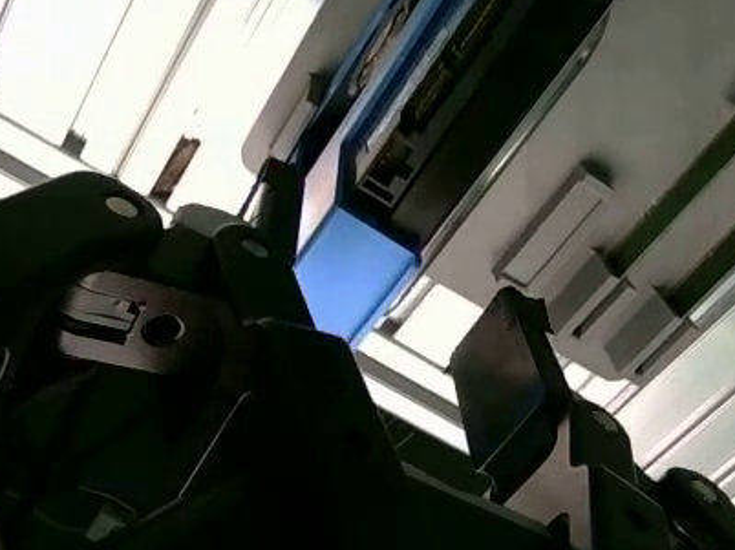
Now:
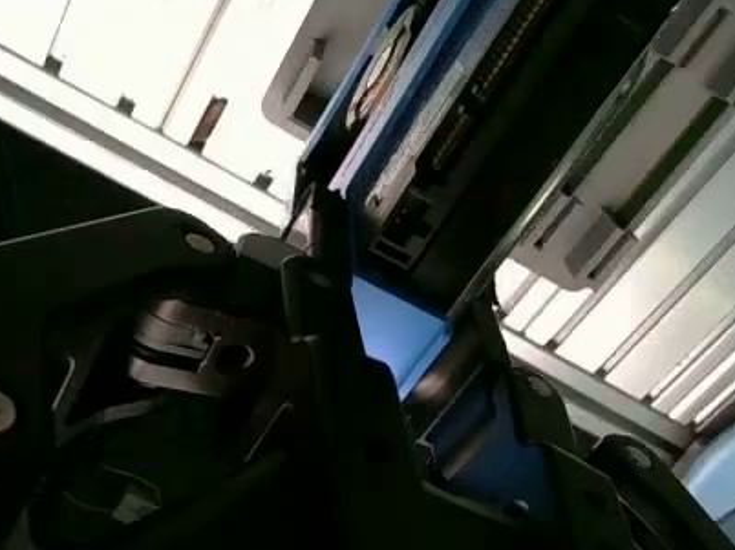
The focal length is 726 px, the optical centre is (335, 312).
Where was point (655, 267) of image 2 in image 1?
[712, 353]
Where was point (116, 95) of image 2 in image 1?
[62, 131]
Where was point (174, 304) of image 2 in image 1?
moved
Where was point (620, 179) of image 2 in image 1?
[679, 256]
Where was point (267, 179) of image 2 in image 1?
hidden
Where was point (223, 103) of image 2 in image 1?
[195, 145]
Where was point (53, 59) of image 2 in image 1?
out of view
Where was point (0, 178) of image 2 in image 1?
out of view
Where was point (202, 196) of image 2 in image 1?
hidden
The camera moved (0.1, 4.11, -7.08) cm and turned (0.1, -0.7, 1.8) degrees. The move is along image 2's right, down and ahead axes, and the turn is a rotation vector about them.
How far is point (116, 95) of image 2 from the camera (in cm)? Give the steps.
In image 1: (62, 131)
Lens distortion: small
Corrected for the turn = (62, 131) rotated by (-0.1, 0.7, -1.8) degrees = (67, 142)
Parallax in x = 67 - 116 = -49 px
Pixels from centre = 67 - 335 = -268 px
Depth = (focal length · move right - pixels from centre · move ahead) / parallax = (726 · 0.1 - (-268) · (-7.08)) / (-49) = (72.6 - 1897.44) / (-49) = -1824.84 / (-49) = 37.2 cm
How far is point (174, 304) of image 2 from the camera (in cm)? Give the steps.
In image 1: it moved, so can't triangulate
Depth ≈ 10.2 cm
